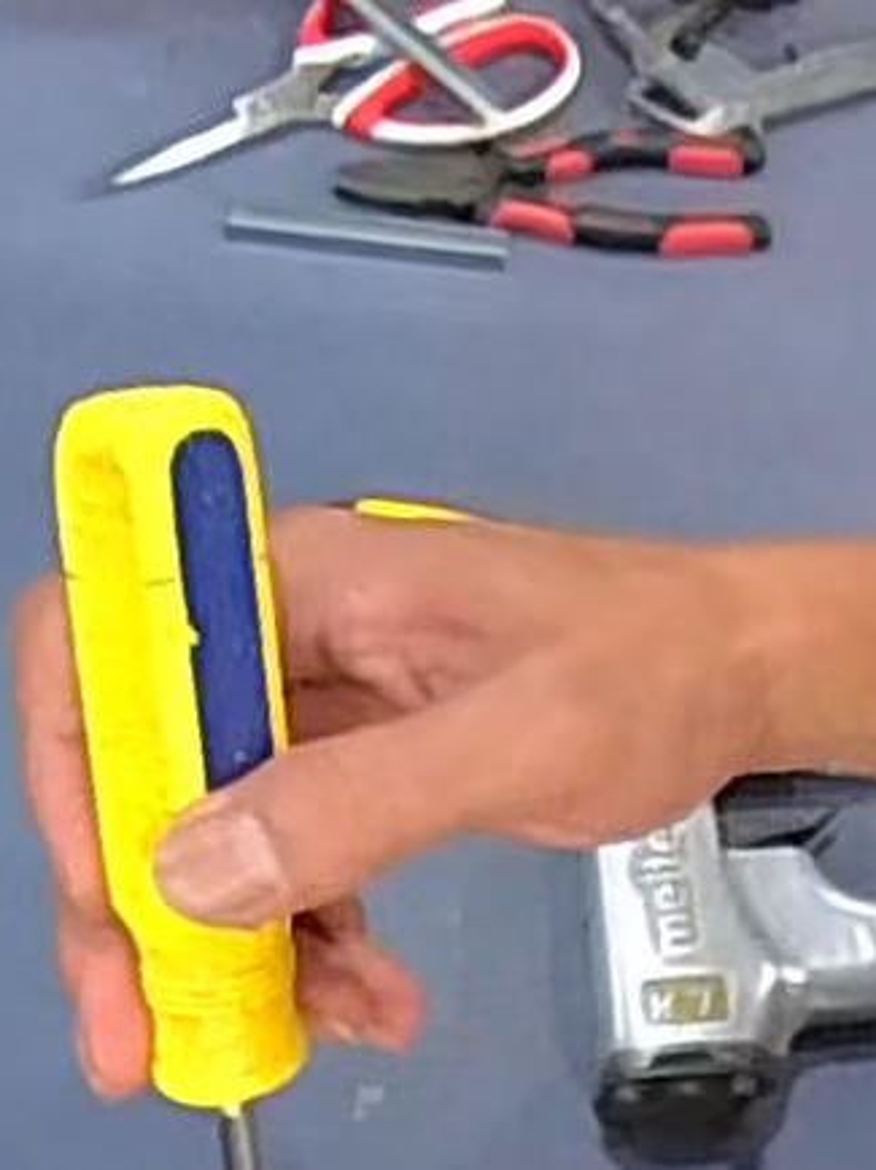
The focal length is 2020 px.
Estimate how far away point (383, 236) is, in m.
0.73
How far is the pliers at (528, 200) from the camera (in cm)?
74.9
